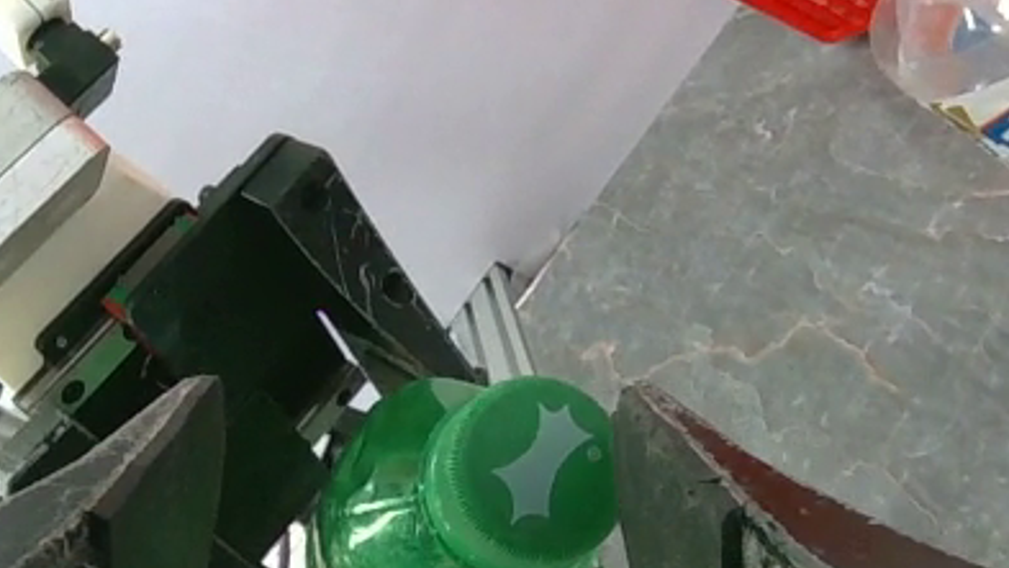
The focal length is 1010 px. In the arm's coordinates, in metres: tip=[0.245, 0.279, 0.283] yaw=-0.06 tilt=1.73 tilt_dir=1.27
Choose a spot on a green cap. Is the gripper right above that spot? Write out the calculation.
Green cap: pixel (517, 469)
Spot straight below the gripper: (478, 432)
Gap right in the picture ≈ 0.000 m
Gap up in the picture ≈ -0.004 m
Picture right, in the arm's axes = (cos(yaw), sin(yaw)) = (cos(-0.06), sin(-0.06)) = (0.998, -0.060)
Picture up, in the arm's axes = (-sin(yaw), cos(yaw)) = (0.060, 0.998)
Move = gap right × picture right + gap up × picture up = 0.000 × (0.998, -0.060) + (-0.004) × (0.060, 0.998) = (0.000, -0.004) m
Target = tip + move = (0.245, 0.279) + (0.000, -0.004) = (0.245, 0.275) m
Length of the move = √(0.000² + (-0.004)²) = 0.004 m
Lined up (within 0.02 m)? 0.004 < 0.02, so yes
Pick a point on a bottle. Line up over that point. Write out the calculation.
Bottle: pixel (465, 515)
Spot straight below the gripper: (478, 432)
Gap right in the picture ≈ -0.007 m
Gap up in the picture ≈ -0.009 m
Picture right, in the arm's axes = (cos(yaw), sin(yaw)) = (cos(-0.06), sin(-0.06)) = (0.998, -0.060)
Picture up, in the arm's axes = (-sin(yaw), cos(yaw)) = (0.060, 0.998)
Move = gap right × picture right + gap up × picture up = -0.007 × (0.998, -0.060) + (-0.009) × (0.060, 0.998) = (-0.008, -0.009) m
Target = tip + move = (0.245, 0.279) + (-0.008, -0.009) = (0.237, 0.270) m
Length of the move = √((-0.008)² + (-0.009)²) = 0.012 m
Lined up before moving (within 0.02 m)? 0.012 < 0.02, so yes
